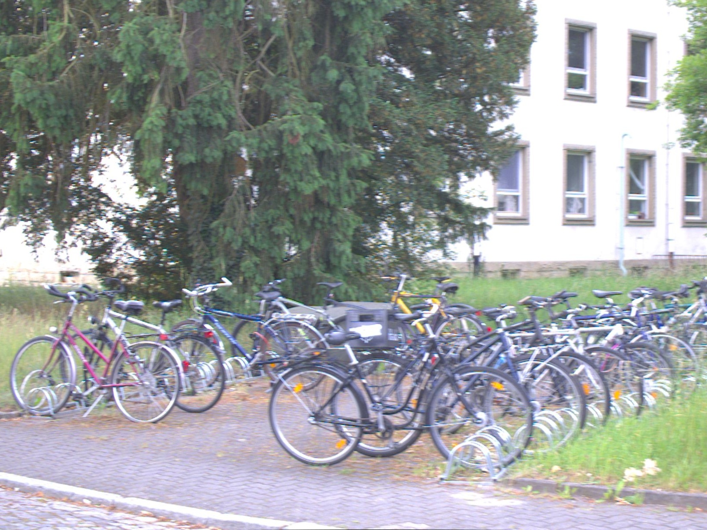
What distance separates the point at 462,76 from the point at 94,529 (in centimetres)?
1590

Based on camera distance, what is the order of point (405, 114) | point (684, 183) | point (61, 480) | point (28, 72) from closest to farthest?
1. point (61, 480)
2. point (28, 72)
3. point (405, 114)
4. point (684, 183)

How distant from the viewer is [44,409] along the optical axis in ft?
44.3

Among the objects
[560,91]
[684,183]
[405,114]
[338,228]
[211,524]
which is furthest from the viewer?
[684,183]

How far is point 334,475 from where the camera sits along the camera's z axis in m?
10.3

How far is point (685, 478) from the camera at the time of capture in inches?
358

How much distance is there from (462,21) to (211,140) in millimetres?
5803

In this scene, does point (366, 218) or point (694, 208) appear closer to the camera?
point (366, 218)

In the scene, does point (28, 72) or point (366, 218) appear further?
point (366, 218)

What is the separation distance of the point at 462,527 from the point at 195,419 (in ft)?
16.7

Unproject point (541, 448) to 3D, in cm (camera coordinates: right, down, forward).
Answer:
(126, 123, 1019)

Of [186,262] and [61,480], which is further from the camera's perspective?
[186,262]

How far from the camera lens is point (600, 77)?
43.1 m

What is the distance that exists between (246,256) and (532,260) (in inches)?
899

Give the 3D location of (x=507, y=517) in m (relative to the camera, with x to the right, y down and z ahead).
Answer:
(0.90, 1.46, 8.82)

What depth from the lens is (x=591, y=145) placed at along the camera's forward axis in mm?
42570

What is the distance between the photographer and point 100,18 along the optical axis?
18.8 meters

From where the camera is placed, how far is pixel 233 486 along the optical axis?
995 centimetres

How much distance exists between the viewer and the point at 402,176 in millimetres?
22334

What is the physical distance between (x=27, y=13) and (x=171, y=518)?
12162 mm

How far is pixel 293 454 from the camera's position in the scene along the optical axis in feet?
33.3

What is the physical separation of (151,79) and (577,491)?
1023 cm

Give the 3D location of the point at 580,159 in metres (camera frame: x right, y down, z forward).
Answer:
(6.36, -2.94, 42.24)
